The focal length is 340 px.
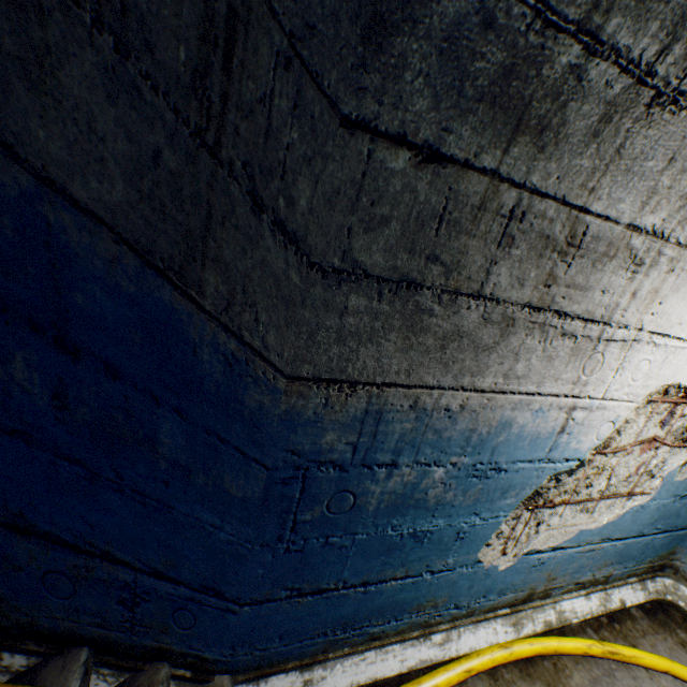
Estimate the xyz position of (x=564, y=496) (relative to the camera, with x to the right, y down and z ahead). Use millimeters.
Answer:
(1130, 784, 1760)

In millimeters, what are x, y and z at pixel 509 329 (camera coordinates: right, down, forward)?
(579, -51, 1200)

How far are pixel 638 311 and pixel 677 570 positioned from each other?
2.62 m

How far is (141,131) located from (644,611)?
391 centimetres

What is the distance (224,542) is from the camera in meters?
1.17

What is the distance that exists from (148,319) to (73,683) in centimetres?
119

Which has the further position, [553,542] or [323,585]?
[553,542]

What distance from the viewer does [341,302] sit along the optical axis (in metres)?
0.96

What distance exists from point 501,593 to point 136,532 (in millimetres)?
1972

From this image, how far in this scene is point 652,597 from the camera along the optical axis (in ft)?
8.36

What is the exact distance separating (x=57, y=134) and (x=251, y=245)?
0.40m

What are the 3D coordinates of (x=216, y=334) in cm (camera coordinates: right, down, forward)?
(-33, -2, 89)

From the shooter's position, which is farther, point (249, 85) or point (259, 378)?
point (259, 378)

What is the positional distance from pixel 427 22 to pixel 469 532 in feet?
6.07

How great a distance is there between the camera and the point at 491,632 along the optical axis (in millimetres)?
1979

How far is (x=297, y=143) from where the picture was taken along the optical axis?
0.77m

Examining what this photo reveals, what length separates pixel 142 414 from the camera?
0.91 metres

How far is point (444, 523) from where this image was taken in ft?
5.00

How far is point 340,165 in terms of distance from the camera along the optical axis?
2.68 ft

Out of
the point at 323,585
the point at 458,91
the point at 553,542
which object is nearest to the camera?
the point at 458,91

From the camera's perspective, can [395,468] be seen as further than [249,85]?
Yes

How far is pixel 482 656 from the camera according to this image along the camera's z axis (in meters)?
1.87

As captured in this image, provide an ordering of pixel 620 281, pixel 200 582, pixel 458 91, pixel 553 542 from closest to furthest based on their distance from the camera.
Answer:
pixel 458 91
pixel 200 582
pixel 620 281
pixel 553 542
